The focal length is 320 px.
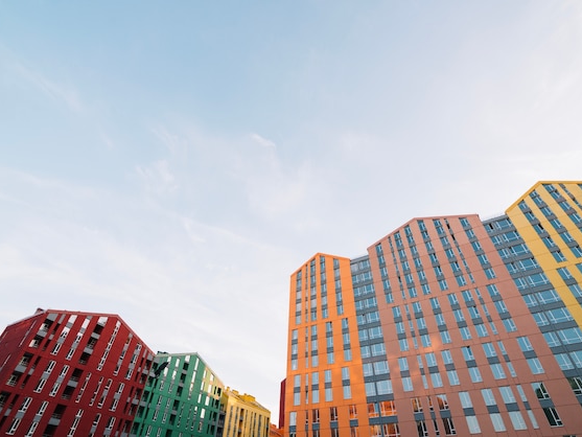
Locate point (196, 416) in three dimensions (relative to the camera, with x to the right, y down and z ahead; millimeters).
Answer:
(-23306, 49489, 80403)

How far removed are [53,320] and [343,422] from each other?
55.3 m

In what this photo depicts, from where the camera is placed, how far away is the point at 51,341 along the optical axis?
195ft

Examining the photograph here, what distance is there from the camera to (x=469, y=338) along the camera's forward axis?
4724 cm

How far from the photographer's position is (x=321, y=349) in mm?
58545

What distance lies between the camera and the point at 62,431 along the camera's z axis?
185 feet

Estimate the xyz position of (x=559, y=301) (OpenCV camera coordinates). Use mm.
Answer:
(38218, 11834, 44063)

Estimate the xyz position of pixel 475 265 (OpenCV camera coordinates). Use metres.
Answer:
(31.38, 7.91, 52.95)

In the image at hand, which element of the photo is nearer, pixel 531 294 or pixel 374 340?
pixel 531 294

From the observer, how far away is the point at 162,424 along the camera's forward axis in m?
73.6

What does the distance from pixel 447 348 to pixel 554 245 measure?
23.4 metres

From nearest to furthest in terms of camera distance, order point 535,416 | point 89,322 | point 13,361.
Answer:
1. point 535,416
2. point 13,361
3. point 89,322

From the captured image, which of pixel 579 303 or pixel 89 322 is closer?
pixel 579 303

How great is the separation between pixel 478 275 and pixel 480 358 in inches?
516

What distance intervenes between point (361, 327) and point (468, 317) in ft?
58.7

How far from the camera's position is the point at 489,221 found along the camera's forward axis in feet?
187

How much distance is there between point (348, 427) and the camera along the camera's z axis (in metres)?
48.9

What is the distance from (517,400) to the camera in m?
40.1

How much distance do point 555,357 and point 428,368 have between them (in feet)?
52.8

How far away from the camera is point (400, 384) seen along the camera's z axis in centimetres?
4876

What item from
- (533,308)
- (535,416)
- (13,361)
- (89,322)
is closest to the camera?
(535,416)

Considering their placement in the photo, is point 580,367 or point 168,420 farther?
point 168,420

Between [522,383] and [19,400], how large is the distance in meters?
75.6
